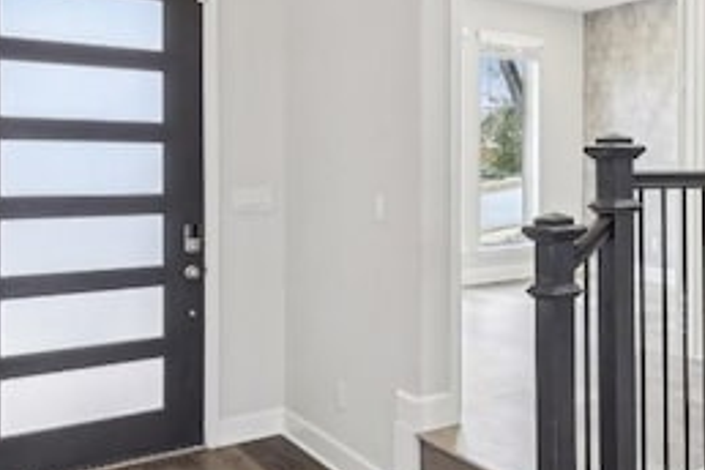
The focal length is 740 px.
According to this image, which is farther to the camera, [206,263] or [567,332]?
[206,263]

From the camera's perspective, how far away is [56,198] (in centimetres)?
371

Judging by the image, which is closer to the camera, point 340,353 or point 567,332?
point 567,332

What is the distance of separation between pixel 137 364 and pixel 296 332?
72cm

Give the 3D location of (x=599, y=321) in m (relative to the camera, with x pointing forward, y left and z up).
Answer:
(2.03, -0.70, -0.25)

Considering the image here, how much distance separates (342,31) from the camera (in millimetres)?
3453

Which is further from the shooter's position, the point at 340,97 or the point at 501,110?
the point at 501,110

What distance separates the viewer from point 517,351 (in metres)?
4.31

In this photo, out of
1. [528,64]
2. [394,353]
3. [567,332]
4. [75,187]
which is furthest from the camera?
[528,64]

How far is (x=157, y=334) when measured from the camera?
12.9 ft

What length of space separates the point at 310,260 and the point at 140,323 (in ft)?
2.67

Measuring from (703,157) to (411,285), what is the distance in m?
1.81

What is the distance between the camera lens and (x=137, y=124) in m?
3.81

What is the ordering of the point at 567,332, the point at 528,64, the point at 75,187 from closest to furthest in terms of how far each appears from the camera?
the point at 567,332, the point at 75,187, the point at 528,64

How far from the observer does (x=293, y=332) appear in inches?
160

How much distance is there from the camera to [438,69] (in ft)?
9.44

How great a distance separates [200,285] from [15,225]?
813 mm

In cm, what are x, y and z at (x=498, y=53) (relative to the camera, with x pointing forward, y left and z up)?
(706, -144, 179)

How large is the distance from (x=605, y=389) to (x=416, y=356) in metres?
1.08

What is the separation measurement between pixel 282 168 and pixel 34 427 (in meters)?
1.56

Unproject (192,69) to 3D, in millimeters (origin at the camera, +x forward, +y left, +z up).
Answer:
(3877, 727, 819)

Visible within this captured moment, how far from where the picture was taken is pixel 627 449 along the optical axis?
201cm

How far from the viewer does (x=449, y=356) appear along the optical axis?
9.96ft
